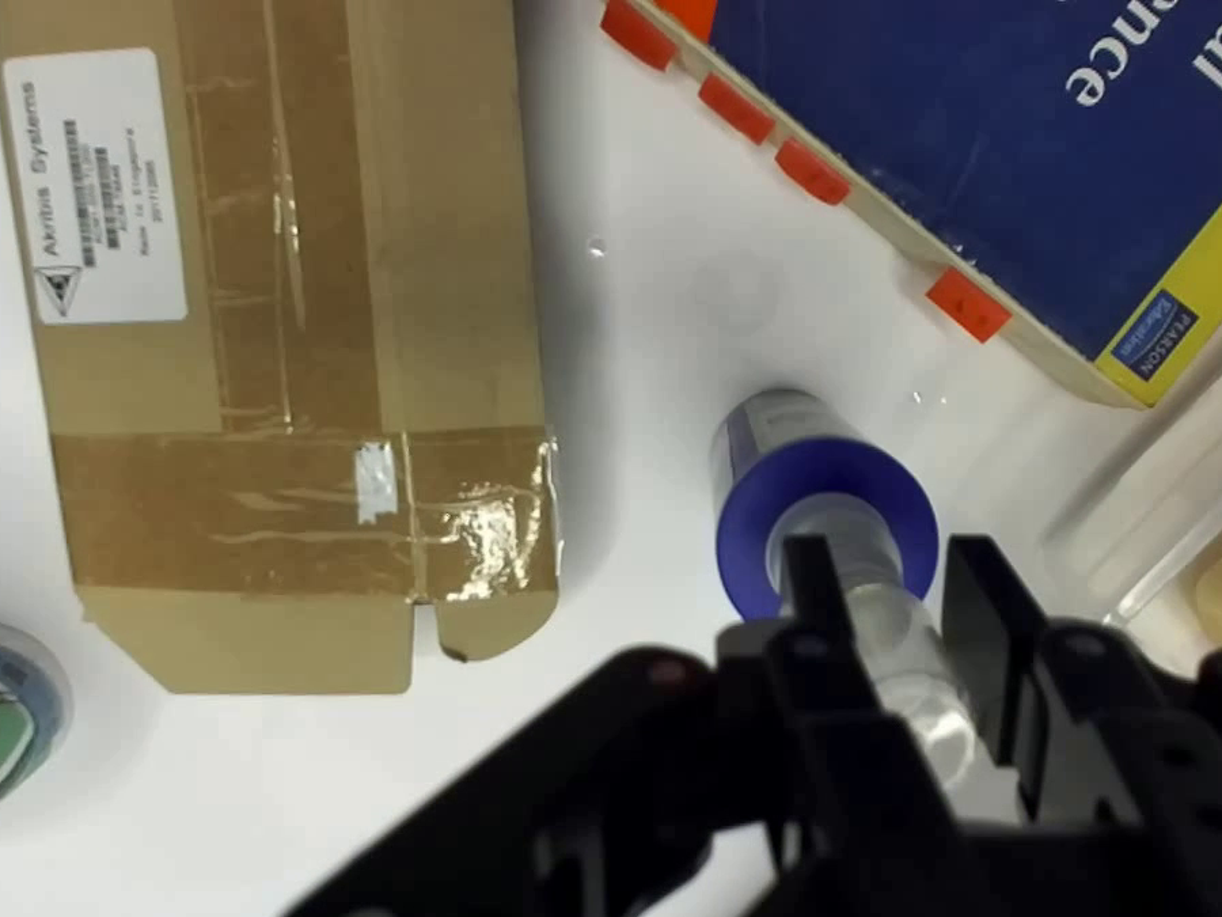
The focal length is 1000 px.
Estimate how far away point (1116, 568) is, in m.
0.370
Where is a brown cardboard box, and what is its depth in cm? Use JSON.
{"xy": [289, 334], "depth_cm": 29.0}
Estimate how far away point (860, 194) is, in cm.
32.0
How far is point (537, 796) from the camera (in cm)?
9.8
